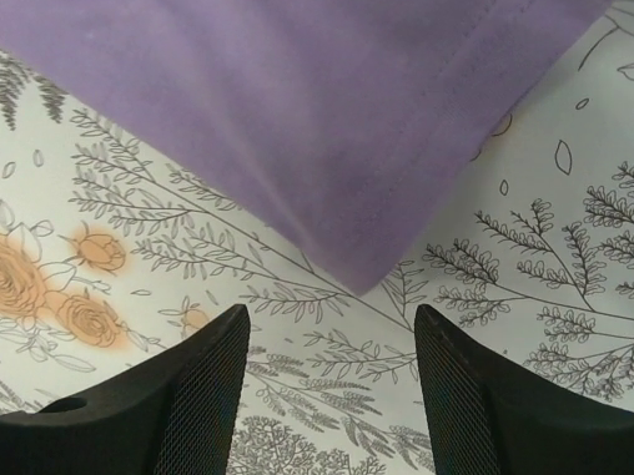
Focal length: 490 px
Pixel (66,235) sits 0.191 m from the camera.
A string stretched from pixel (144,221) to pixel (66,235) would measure 0.036 m.
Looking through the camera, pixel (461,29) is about 0.124 m away.
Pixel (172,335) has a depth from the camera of 0.203 m.
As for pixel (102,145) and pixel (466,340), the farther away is pixel (102,145).
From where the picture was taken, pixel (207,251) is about 0.178 m away.
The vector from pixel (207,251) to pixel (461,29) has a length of 0.110 m.
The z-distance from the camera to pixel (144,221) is 0.179 m.
